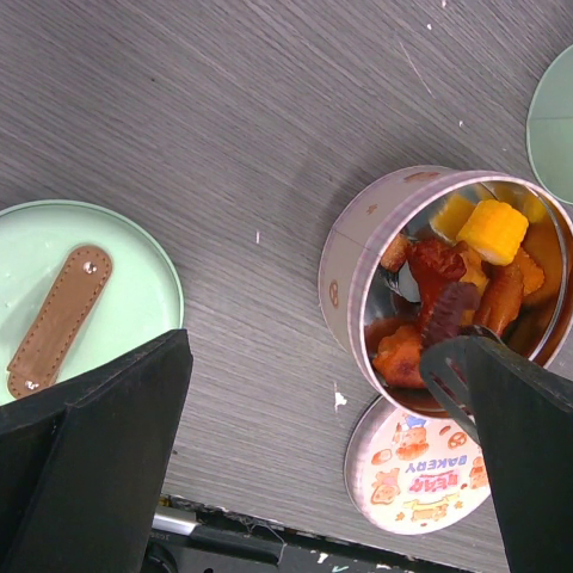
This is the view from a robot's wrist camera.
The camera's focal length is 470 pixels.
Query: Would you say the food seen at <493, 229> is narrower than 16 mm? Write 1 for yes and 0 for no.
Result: 0
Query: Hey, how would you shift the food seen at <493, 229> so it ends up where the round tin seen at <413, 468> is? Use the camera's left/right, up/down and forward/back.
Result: 35 mm left / 160 mm down / 61 mm forward
